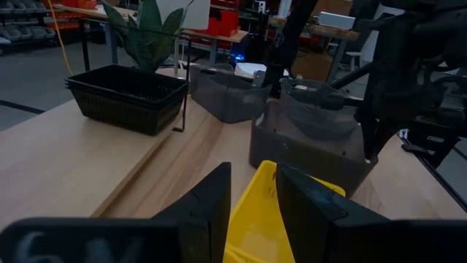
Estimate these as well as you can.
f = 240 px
forward distance from the fingertips along the approach axis to the grey basket at x=232, y=99 = 42.5 centimetres.
the yellow basket at x=257, y=245 left/right from fingers = Right: 1.6 centimetres.
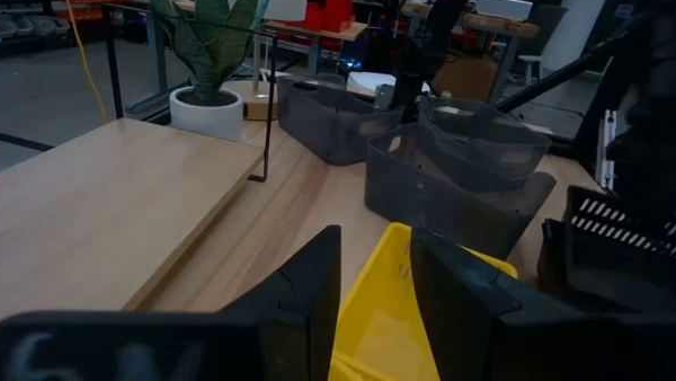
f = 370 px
forward distance from the fingertips along the approach axis to the grey basket at x=328, y=120 = 43.5 centimetres.
the grey basket at x=328, y=120 left/right from fingers = Left: 4.0 centimetres.
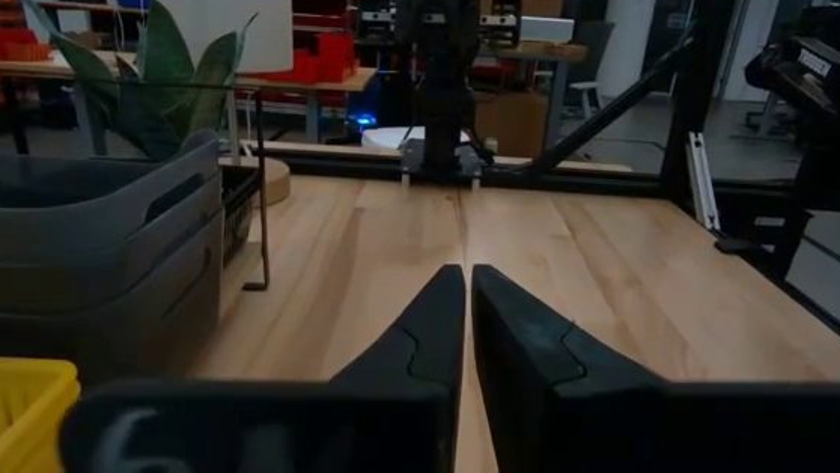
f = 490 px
forward distance from the fingertips along the approach axis to the yellow basket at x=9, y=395 = 4.6 centimetres.
the yellow basket left/right from fingers = Left: 16.5 centimetres.
